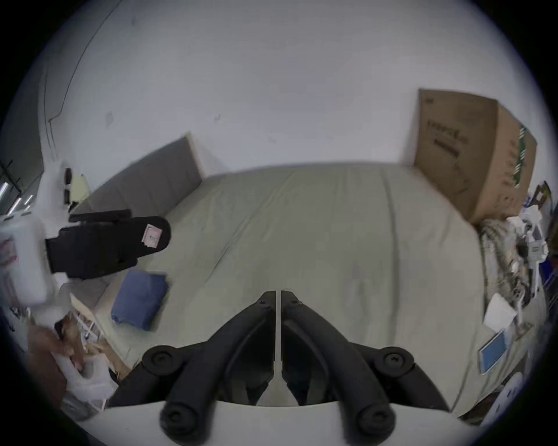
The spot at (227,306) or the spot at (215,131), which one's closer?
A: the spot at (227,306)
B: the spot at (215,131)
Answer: A: the spot at (227,306)
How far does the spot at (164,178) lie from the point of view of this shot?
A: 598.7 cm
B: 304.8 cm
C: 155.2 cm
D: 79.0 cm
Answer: D: 79.0 cm
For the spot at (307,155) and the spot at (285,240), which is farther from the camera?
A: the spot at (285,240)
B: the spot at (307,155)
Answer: B: the spot at (307,155)
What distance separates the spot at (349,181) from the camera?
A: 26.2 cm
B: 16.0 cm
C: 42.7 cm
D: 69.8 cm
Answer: D: 69.8 cm
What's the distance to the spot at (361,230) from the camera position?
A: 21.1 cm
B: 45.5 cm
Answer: B: 45.5 cm
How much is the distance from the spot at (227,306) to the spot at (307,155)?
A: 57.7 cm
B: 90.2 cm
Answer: B: 90.2 cm
